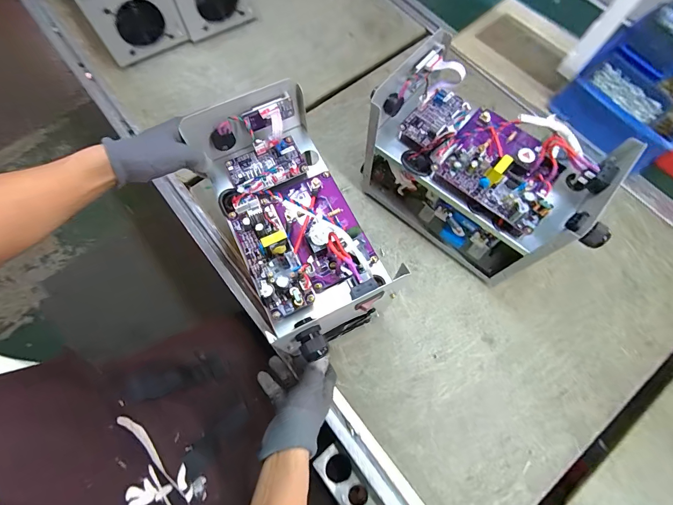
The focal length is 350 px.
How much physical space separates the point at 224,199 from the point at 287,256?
12.0 cm

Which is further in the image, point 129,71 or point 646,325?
point 129,71

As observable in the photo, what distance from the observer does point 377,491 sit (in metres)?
0.459

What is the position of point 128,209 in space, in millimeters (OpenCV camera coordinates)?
(-853, -177, 1425)

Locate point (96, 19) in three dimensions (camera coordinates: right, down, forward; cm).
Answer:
(-42.1, -40.9, 60.9)

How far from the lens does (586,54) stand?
55.8 cm

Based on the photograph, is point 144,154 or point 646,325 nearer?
point 144,154

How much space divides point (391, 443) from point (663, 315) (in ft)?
1.534

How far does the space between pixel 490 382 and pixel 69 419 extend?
1.617 ft

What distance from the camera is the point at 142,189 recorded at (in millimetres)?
1406

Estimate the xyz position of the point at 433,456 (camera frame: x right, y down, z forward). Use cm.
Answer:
(13.2, 27.9, 47.4)

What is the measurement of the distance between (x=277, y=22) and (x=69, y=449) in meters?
0.836

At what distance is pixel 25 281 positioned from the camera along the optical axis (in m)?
1.357

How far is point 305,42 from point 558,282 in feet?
2.218

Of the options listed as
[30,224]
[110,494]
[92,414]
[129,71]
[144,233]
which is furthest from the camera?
[144,233]

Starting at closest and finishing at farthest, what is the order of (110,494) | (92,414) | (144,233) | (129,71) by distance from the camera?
(110,494) → (92,414) → (129,71) → (144,233)

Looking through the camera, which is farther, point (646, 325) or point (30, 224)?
point (646, 325)

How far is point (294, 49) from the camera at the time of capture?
73.0 centimetres

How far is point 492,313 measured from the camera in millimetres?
544

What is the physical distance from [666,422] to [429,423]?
0.339 meters

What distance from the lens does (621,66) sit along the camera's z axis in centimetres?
63.3

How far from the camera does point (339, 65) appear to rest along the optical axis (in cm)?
71.7

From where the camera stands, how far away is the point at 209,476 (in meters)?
0.346
